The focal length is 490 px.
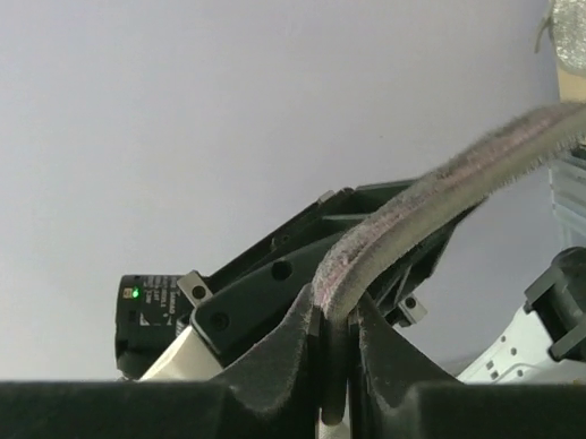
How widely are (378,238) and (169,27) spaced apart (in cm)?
54.3

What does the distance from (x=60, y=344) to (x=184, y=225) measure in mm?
256

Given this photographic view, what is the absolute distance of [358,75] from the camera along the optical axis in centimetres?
60.2

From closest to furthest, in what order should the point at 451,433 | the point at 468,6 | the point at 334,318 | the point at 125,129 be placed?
1. the point at 451,433
2. the point at 334,318
3. the point at 468,6
4. the point at 125,129

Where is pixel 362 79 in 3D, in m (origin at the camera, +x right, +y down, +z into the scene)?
(0.085, -0.170, 0.603)

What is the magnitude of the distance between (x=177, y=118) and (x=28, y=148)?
186mm

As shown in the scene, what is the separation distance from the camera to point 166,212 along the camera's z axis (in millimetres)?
657

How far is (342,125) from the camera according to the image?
0.62 m

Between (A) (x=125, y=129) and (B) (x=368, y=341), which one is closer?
(B) (x=368, y=341)

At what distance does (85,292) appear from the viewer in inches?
27.26

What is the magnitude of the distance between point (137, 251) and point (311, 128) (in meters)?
0.28

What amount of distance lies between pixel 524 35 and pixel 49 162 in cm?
60.3

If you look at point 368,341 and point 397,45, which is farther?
point 397,45

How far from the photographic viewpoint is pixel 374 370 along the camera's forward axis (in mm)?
80

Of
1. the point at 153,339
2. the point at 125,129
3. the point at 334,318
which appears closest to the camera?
the point at 334,318

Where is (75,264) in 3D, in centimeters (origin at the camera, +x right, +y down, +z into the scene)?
(-28.7, 6.0, 68.0)

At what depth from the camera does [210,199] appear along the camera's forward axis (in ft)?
2.14

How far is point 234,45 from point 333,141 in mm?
164

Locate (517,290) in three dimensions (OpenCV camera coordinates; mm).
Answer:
(329, 104, 690)

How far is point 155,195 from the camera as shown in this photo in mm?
651

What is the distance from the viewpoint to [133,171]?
0.64 metres

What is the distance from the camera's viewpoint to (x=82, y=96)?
2.019 feet

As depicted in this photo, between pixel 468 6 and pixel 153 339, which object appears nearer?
pixel 153 339
